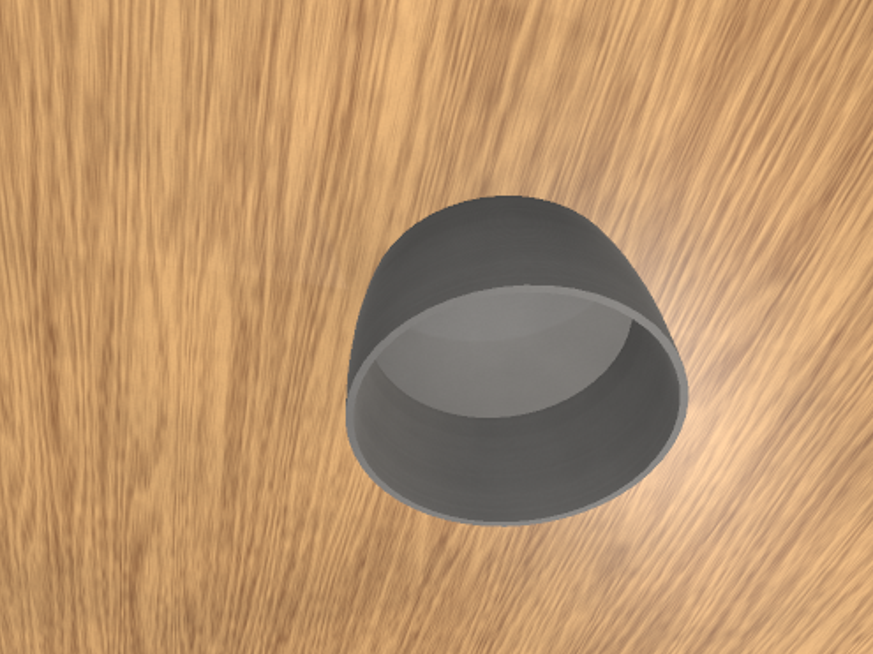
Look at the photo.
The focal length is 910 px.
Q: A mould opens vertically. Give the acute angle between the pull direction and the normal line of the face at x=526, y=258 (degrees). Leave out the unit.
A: 88
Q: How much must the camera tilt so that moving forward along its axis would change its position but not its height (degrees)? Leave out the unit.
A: 50
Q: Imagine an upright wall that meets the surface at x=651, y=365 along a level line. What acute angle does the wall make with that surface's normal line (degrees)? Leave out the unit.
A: 85
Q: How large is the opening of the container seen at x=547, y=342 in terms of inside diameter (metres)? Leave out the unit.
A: 0.083
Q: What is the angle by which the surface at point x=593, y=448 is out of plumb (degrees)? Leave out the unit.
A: 4
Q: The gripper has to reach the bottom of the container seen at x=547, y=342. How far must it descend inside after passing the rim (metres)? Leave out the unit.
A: 0.039
